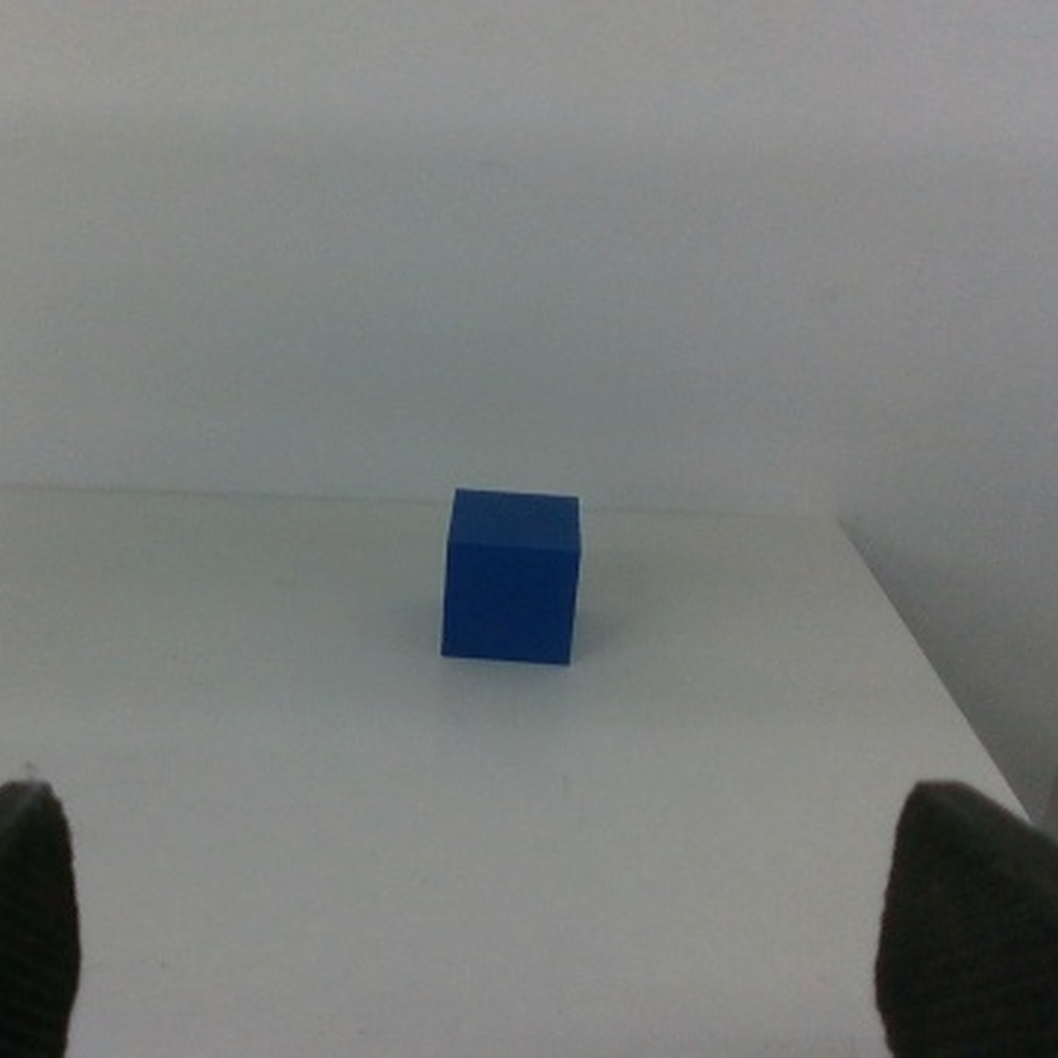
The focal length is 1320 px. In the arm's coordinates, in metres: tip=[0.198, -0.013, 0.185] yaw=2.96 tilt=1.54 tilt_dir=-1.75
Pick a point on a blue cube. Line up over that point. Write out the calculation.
Blue cube: at (512, 553)
Where the gripper would land: below the picture
Error right in the picture: about 0.034 m
Error up in the picture: about 0.357 m
Picture right, in the arm's axes = (cos(yaw), sin(yaw)) = (cos(2.96), sin(2.96)) = (-0.984, 0.181)
Picture up, in the arm's axes = (-sin(yaw), cos(yaw)) = (-0.181, -0.984)
Move = error right * picture right + error up * picture up = 0.034 * (-0.984, 0.181) + 0.357 * (-0.181, -0.984) = (-0.098, -0.345) m
Target = tip + move = (0.198, -0.013) + (-0.098, -0.345) = (0.100, -0.358) m
Distance to move = sqrt((-0.098)^2 + (-0.345)^2) = 0.359 m
Lined up before the move (within 0.02 m)? 0.359 >= 0.02, so no
